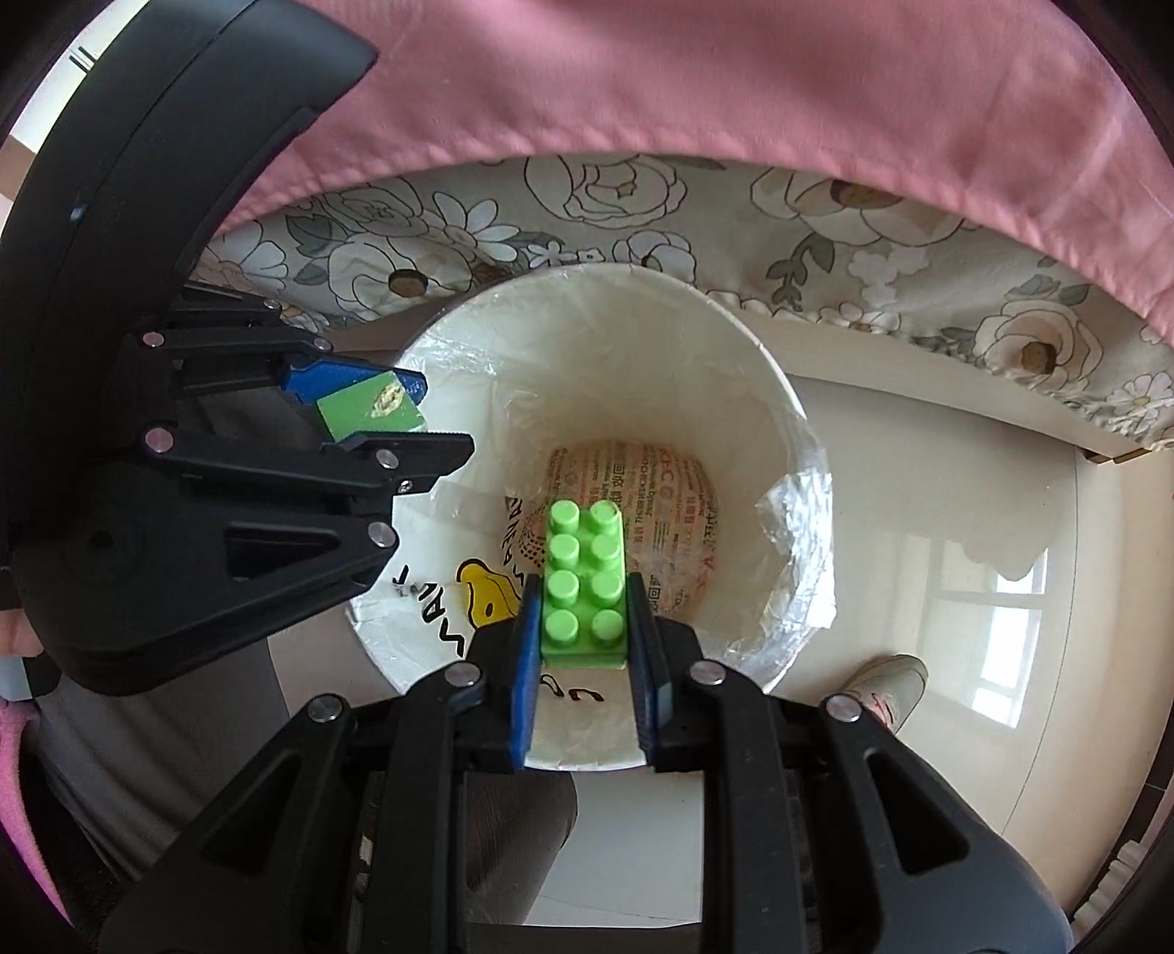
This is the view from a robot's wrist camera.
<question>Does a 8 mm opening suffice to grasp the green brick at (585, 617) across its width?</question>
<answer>No</answer>
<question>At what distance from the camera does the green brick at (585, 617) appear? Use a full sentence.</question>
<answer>The distance from the camera to the green brick at (585, 617) is 107 mm.</answer>
